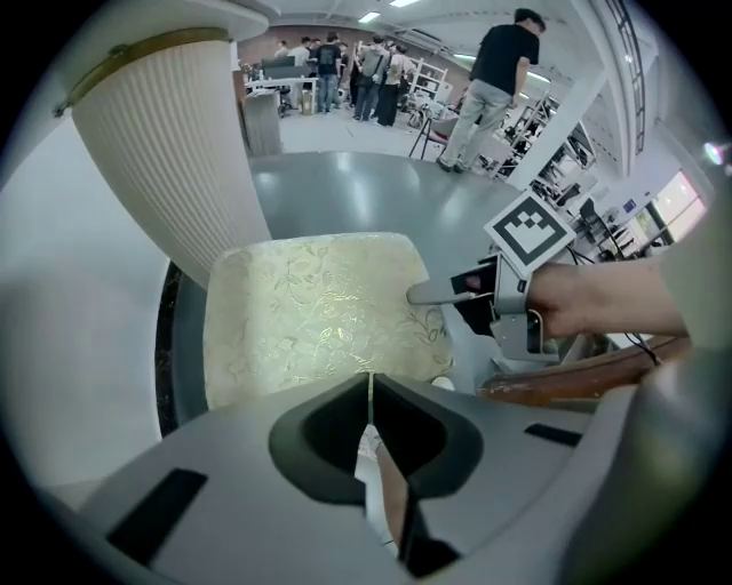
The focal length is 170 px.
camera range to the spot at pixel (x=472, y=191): 1.33 m.
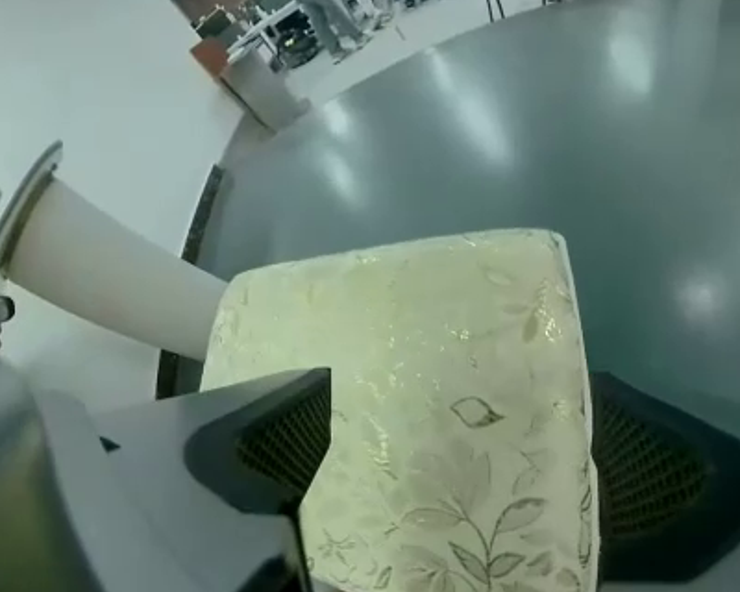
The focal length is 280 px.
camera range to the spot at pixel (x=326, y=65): 2.44 m.
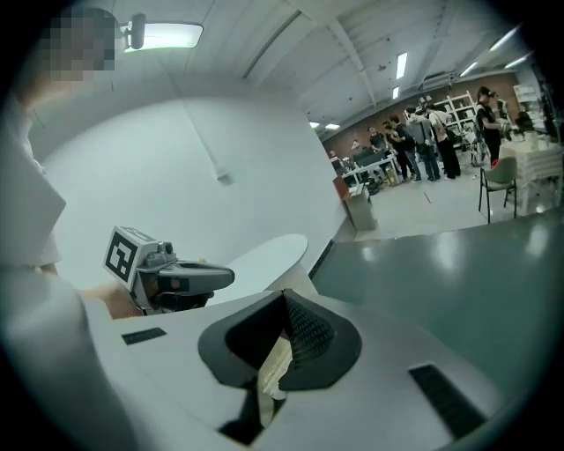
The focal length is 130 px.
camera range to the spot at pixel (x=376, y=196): 3.12 m.
